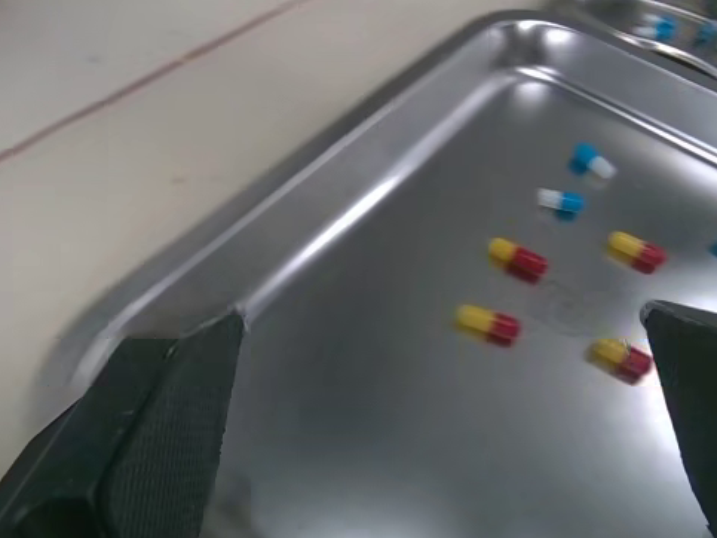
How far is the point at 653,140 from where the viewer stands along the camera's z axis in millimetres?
280

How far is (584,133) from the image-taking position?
27.9 centimetres

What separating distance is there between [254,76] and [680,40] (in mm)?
254

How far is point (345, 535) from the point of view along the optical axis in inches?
6.28

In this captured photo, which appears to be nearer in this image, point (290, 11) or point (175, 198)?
point (175, 198)

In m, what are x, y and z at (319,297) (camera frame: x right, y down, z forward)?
(-0.013, 0.010, 0.209)

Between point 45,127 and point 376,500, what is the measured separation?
0.668 feet

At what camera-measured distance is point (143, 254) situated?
0.212 metres

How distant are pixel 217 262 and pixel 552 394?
0.120m

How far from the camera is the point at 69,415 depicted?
67 millimetres

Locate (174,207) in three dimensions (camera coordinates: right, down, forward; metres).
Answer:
(-0.069, -0.023, 0.226)

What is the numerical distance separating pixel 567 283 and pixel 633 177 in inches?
3.06

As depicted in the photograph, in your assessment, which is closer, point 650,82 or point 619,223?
point 619,223

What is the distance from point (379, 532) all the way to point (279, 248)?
10.2 cm

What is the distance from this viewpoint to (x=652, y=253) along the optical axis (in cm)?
23.0

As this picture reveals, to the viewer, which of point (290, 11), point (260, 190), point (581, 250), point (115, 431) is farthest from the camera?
point (290, 11)

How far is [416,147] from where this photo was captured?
0.852 feet

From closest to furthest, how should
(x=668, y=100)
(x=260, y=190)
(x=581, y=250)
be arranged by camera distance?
(x=260, y=190), (x=581, y=250), (x=668, y=100)

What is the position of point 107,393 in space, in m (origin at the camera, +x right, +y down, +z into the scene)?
(-0.029, 0.015, 0.070)

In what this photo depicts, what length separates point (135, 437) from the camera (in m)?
0.064

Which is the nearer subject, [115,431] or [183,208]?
[115,431]

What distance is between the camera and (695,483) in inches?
3.21

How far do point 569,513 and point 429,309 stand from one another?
0.261 ft
